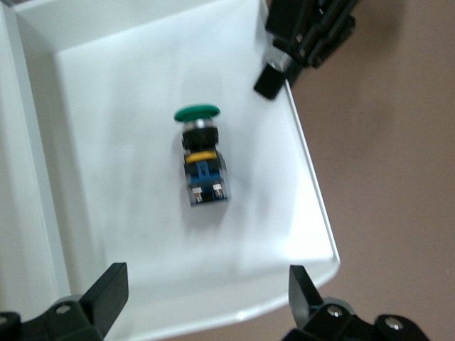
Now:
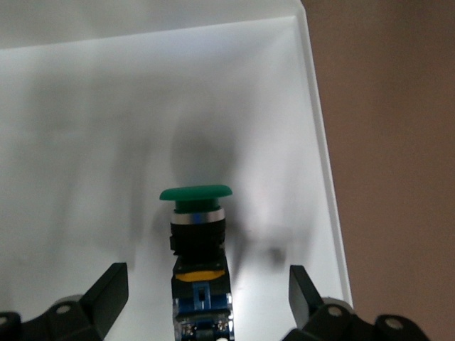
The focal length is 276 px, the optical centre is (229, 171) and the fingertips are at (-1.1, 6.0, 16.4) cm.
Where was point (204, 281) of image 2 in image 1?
[203, 160]
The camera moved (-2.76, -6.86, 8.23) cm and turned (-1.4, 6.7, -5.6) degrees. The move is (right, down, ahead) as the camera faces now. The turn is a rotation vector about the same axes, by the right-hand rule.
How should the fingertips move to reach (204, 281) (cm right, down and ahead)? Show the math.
Match in image 1: (203, 160)
Lens distortion: small
With the camera's turn undone = (203, 160) rotated by (1.4, -6.7, 5.6) degrees = (171, 149)
Disparity in y = 149 − 281 = -132 px
Pixels from centre = 149 − 171 = -22 px
Depth = (focal length × move down − pixels from centre × move ahead) / disparity = (276 × (-6.86) − (-22) × 8.23) / (-132) = (-1893.36 − (-181.06)) / (-132) = -1712.3 / (-132) = 13.0 cm
Right of the camera = (x − centre x) × depth / focal length = (204 − 229) × 13.0 / 276 = -1.2 cm
Down from the camera = (y − centre y) × depth / focal length = (281 − 171) × 13.0 / 276 = 5.2 cm
From the fingertips = (right, down, depth) − fingertips = (-1.2, 5.2, 13.0) − (-1.1, 6.0, 16.4) = (-0.1, -0.8, -3.4) cm
Between the fingers? maybe
